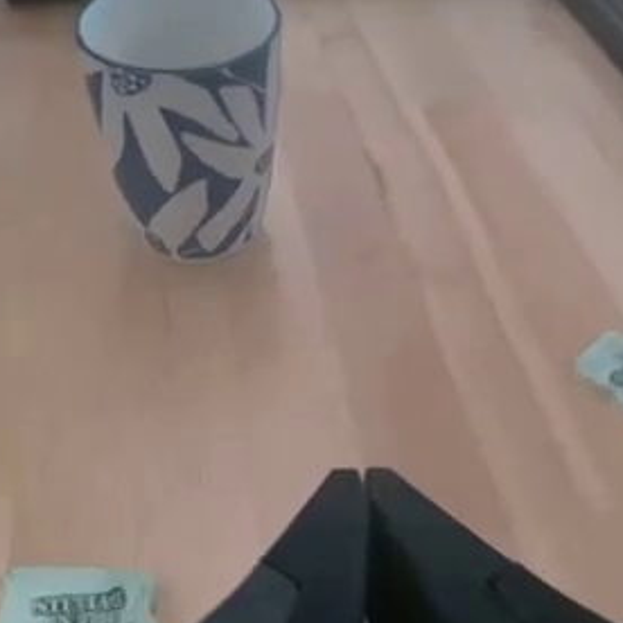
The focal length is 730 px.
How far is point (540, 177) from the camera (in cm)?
41.7
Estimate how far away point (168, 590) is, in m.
0.262
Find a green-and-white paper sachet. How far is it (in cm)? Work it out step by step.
Location: (71, 608)
Edges: (1, 608), (152, 608)
Size in the image = 152 − 1 = 151 px
Real size ≈ 5.4 cm
Distance from the camera = focal length × real size / size in the image = 730 × 5.4 / 151 = 26.1 cm
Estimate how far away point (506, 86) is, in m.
0.478
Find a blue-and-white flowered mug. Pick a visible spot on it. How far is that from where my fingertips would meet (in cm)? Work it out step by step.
Where the fingertips would meet: at (358, 526), depth ≈ 10.9 cm
Blue-and-white flowered mug: at (161, 93), depth ≈ 28.4 cm
Forward = object depth − fingertip depth = 28.4 − 10.9 = 17.5 cm
Right of the fingertips ≈ -6.0 cm
Down from the fingertips ≈ -13.9 cm
Straight-line distance = √(forward² + right² + down²) = √(17.5² + (-6.0)² + (-13.9)²) = 23.1 cm
